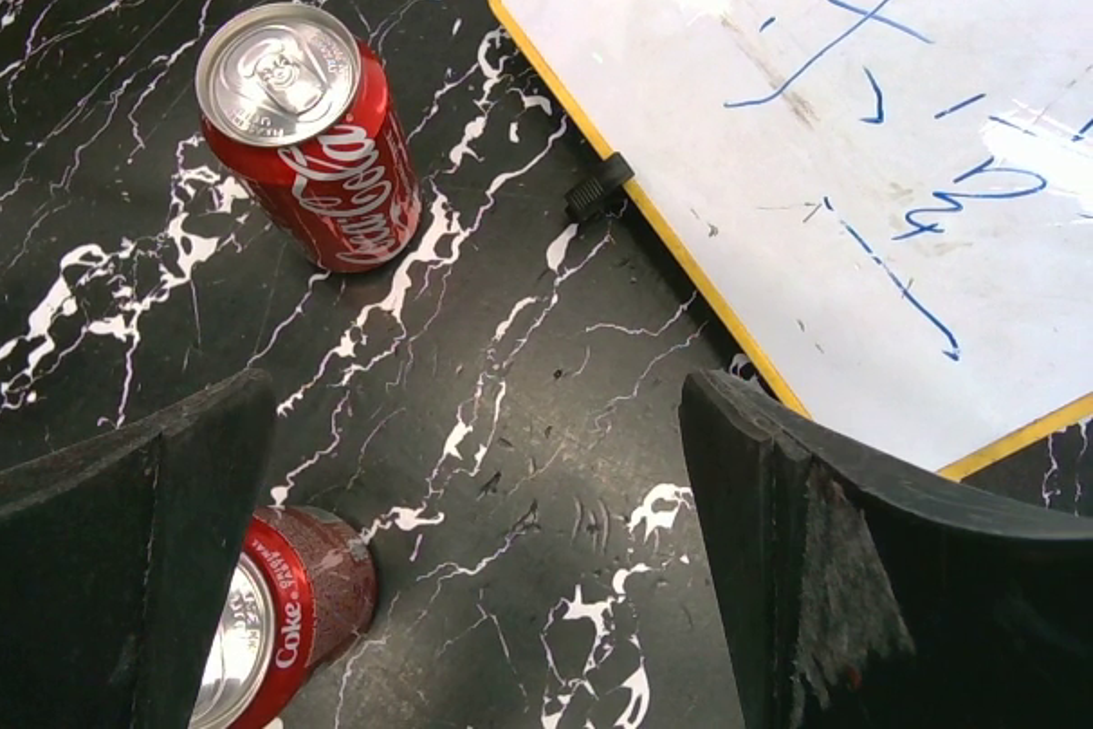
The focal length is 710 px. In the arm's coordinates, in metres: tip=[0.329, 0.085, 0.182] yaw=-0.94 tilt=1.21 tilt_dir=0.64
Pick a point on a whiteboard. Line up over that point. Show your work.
Whiteboard: pixel (830, 60)
Spot straight below the gripper: (498, 464)
Error right in the picture ≈ 0.131 m
Error up in the picture ≈ 0.143 m
Picture right, in the arm's axes = (cos(yaw), sin(yaw)) = (cos(-0.94), sin(-0.94)) = (0.590, -0.808)
Picture up, in the arm's axes = (-sin(yaw), cos(yaw)) = (0.808, 0.590)
Move = error right * picture right + error up * picture up = 0.131 * (0.590, -0.808) + 0.143 * (0.808, 0.590) = (0.193, -0.021) m
New position = tip + move = (0.329, 0.085) + (0.193, -0.021) = (0.522, 0.064) m
Length of the move = sqrt(0.193^2 + (-0.021)^2) = 0.194 m
Lined up before moving (within 0.02 m)? 0.194 >= 0.02, so no
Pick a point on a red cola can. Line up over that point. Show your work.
Red cola can: pixel (293, 96)
Spot straight below the gripper: (498, 464)
Error right in the picture ≈ -0.063 m
Error up in the picture ≈ 0.104 m
Picture right, in the arm's axes = (cos(yaw), sin(yaw)) = (cos(-0.94), sin(-0.94)) = (0.590, -0.808)
Picture up, in the arm's axes = (-sin(yaw), cos(yaw)) = (0.808, 0.590)
Move = error right * picture right + error up * picture up = -0.063 * (0.590, -0.808) + 0.104 * (0.808, 0.590) = (0.047, 0.112) m
New position = tip + move = (0.329, 0.085) + (0.047, 0.112) = (0.376, 0.197) m
Length of the move = sqrt(0.047^2 + 0.112^2) = 0.121 m
Lined up before moving (within 0.02 m)? 0.121 >= 0.02, so no
